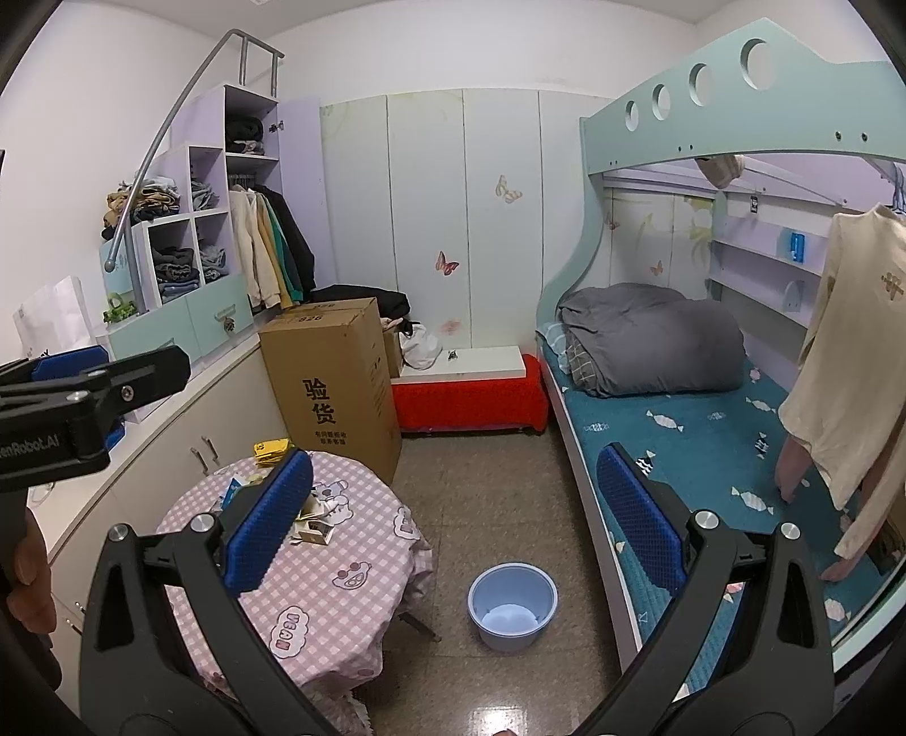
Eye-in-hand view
Width across the bag at (x=419, y=349), please. Give it in centimeters. Digits only. Answer: 22
Report the depth value at the tall cardboard box at (x=325, y=359). Give it in centimeters. Digits only. Answer: 129
Which object has the greater depth, the bag at (x=419, y=349) or the light blue bin? Answer: bag
What distance is there between the light blue bin at (x=514, y=596) and the tall cardboard box at (x=325, y=359)? Give it in centimeters. Digits only. Answer: 109
